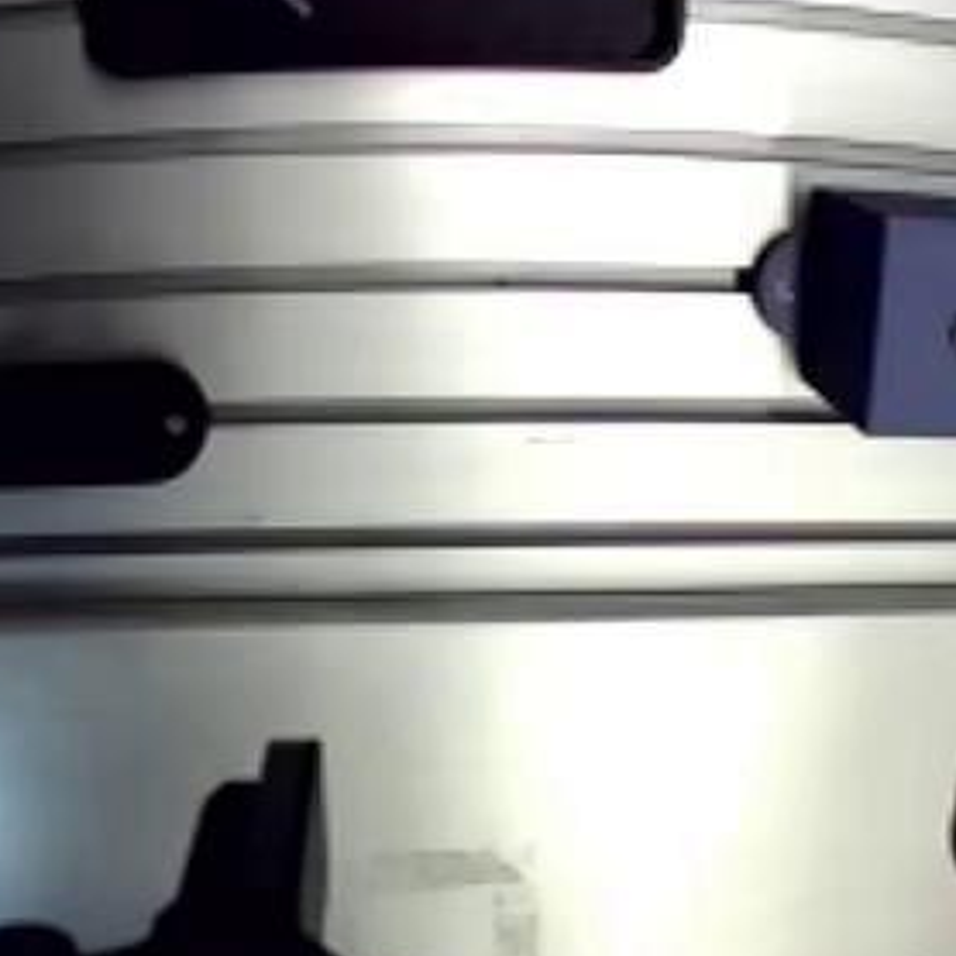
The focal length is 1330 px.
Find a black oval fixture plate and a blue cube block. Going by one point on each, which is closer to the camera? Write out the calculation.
Black oval fixture plate: at (98, 421), depth: about 46.2 cm
Blue cube block: at (933, 287), depth: about 39.6 cm
Depths: 39.6 < 46.2
Answer: blue cube block
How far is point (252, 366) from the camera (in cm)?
46.9
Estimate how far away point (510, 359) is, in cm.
47.2
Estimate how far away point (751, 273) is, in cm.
46.4
